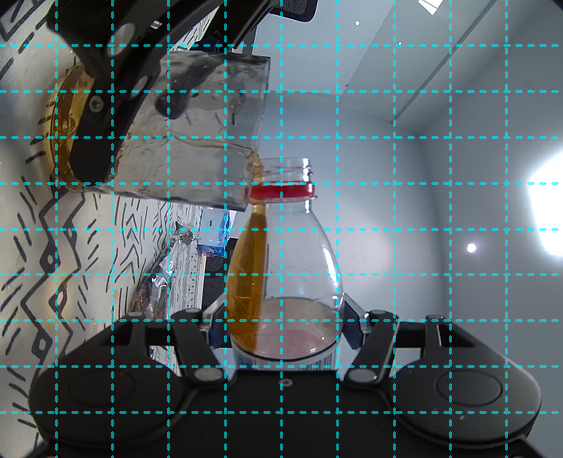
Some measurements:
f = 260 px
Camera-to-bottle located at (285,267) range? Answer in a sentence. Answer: Looking through the camera, the bottle located at (285,267) is about 0.10 m away.
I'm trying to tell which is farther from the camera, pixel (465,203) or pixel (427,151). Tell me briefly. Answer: For pixel (465,203) versus pixel (427,151), the deeper object is pixel (427,151).
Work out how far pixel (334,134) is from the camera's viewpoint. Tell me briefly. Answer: The camera is separated from pixel (334,134) by 2.95 m.
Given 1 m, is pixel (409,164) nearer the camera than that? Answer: no
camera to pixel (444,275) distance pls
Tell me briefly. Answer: The range from the camera to pixel (444,275) is 2.65 m.
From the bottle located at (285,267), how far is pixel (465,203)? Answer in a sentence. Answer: The estimated distance from pixel (465,203) to the bottle located at (285,267) is 3.06 m.
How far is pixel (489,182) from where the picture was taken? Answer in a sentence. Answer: From the viewpoint of this photo, pixel (489,182) is 2.02 m away.
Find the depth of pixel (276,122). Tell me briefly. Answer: The camera sees pixel (276,122) at a depth of 2.90 m.
